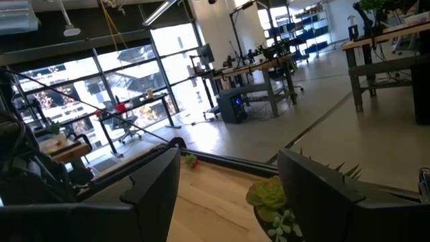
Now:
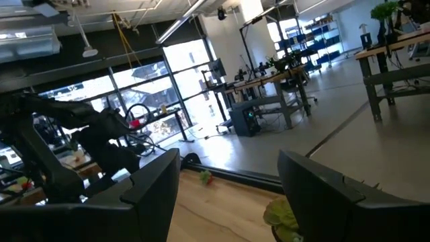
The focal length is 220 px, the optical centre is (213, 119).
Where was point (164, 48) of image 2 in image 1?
[151, 31]
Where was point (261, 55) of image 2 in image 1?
[251, 42]
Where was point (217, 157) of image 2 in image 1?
[203, 143]
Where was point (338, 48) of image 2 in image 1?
[326, 39]
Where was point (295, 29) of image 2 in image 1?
[285, 17]
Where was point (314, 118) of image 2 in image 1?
[300, 107]
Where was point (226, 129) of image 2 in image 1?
[213, 116]
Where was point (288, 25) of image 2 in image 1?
[279, 12]
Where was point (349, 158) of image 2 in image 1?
[331, 147]
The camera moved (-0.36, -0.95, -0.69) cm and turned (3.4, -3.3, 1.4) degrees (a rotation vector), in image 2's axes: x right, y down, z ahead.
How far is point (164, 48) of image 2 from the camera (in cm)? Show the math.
Same point in image 1: (151, 31)
Lens distortion: small
Corrected for the turn = (151, 31) rotated by (-3.4, 3.3, -1.4) degrees = (164, 48)
Shift in x = 164 - 164 = 0 px, too small to triangulate
Depth ~ 494.6 cm
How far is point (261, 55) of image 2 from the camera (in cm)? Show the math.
Same point in image 1: (251, 42)
Lens distortion: small
Corrected for the turn = (251, 42) rotated by (-3.4, 3.3, -1.4) degrees = (262, 55)
Shift in x = 262 - 261 = 1 px, too small to triangulate
Depth ~ 490.3 cm
